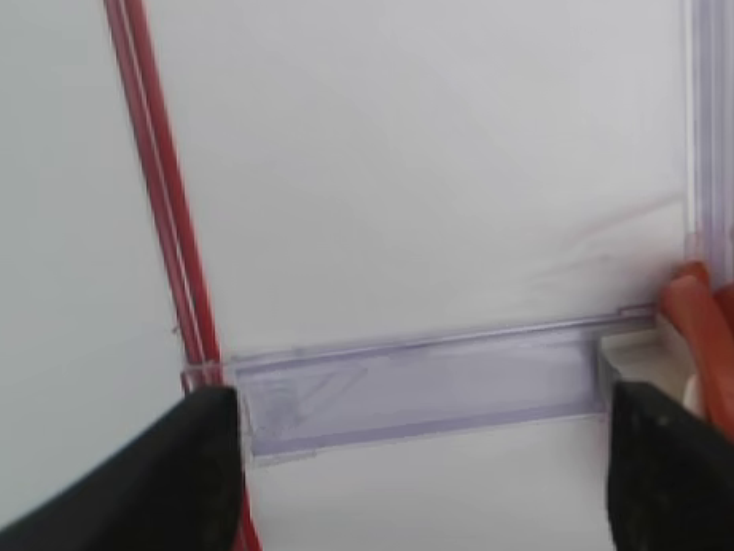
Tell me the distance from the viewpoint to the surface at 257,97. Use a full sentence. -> The z-distance from the camera to the surface at 257,97 is 0.23 m.
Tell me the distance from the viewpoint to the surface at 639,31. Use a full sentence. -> The z-distance from the camera to the surface at 639,31 is 0.22 m.
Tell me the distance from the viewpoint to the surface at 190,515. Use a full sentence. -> The z-distance from the camera to the surface at 190,515 is 0.10 m.
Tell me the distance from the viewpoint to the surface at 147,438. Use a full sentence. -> The z-distance from the camera to the surface at 147,438 is 0.10 m.
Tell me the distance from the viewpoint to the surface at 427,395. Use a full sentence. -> The z-distance from the camera to the surface at 427,395 is 0.26 m.
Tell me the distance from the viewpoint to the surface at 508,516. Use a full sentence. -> The z-distance from the camera to the surface at 508,516 is 0.28 m.
